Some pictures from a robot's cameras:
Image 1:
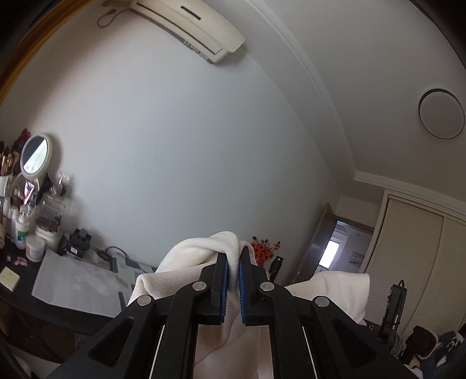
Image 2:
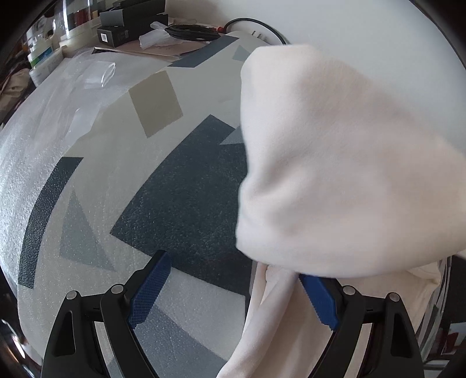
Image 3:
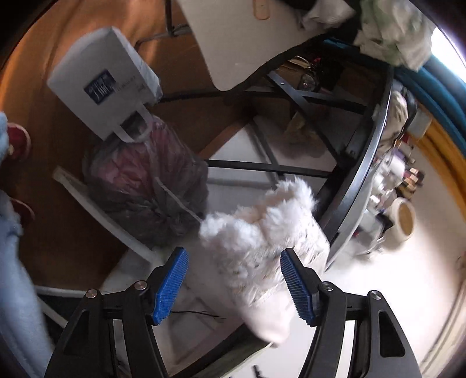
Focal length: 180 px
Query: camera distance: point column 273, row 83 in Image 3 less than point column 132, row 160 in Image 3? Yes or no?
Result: yes
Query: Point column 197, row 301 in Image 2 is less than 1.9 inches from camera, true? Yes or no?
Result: no
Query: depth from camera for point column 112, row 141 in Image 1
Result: approximately 26.6 inches
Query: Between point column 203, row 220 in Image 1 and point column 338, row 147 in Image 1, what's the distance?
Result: approximately 60.5 inches
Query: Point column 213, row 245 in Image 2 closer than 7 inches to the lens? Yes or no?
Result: yes
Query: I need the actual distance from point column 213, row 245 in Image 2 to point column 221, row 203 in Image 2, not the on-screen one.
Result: approximately 1.2 inches
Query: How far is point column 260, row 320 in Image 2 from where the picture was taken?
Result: approximately 3.6 inches
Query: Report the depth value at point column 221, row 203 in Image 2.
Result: approximately 5.1 inches
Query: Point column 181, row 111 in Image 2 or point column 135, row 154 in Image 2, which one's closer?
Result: point column 135, row 154 in Image 2
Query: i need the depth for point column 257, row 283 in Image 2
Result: approximately 4.3 inches
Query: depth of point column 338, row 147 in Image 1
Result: approximately 62.2 inches
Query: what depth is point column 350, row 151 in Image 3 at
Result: approximately 8.4 inches
